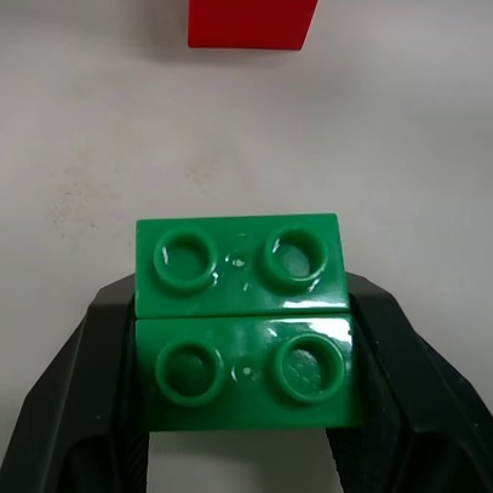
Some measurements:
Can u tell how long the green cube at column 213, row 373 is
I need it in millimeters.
32 millimeters.
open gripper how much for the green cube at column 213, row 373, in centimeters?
It measures about 1.6 centimeters.
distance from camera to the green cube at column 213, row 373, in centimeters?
The green cube at column 213, row 373 sits about 7.0 centimeters away.
